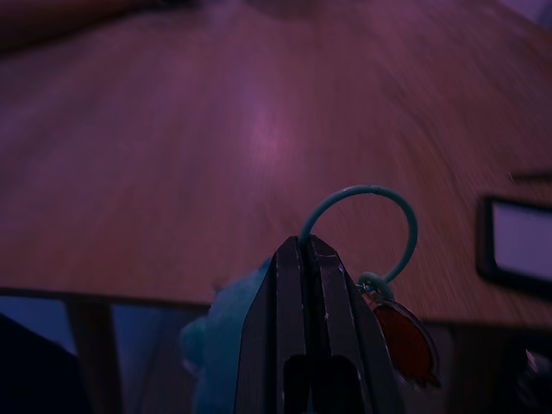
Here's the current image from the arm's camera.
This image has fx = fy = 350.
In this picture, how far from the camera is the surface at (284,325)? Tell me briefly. Around 0.071 m.
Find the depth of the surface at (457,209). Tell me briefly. I'd say 0.196 m.
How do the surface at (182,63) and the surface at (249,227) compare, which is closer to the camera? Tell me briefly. Going with the surface at (249,227).
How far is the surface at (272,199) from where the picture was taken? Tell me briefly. 0.210 m from the camera.
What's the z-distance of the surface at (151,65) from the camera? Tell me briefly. 0.376 m or so.
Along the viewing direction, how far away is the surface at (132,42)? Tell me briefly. Somewhere near 0.435 m.
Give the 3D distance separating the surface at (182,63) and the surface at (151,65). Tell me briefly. Approximately 0.034 m.
